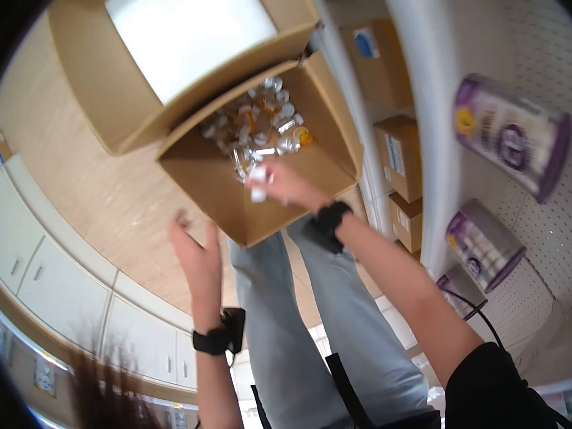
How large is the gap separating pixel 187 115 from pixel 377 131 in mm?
499

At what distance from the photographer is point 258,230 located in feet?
1.588

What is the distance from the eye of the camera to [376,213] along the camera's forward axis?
748 mm

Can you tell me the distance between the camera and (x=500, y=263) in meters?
0.244

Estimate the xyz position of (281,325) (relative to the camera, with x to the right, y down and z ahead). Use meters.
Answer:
(-0.013, 0.222, 0.402)

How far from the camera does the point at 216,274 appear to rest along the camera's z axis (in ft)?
0.858

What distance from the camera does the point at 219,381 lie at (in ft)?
0.694

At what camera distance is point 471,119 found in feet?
0.601

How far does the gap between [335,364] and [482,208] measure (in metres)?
0.402

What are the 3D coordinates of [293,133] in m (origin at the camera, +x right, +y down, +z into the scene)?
(0.020, -0.268, 0.690)

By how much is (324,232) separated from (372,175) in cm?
43.4

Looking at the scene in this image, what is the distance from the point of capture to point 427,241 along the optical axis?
15.99 inches

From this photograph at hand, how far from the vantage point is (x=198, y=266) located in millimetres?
256

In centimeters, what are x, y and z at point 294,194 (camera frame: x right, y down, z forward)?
(1.2, -3.0, 31.8)

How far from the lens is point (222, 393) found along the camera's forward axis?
20.7cm
